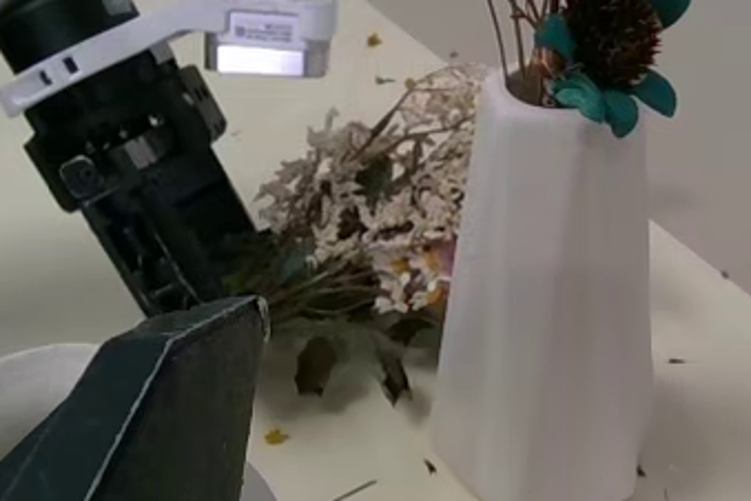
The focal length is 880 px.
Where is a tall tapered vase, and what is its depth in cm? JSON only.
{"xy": [546, 351], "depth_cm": 25.3}
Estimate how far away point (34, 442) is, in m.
0.07
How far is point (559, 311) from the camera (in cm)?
24.6
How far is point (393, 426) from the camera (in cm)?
33.0
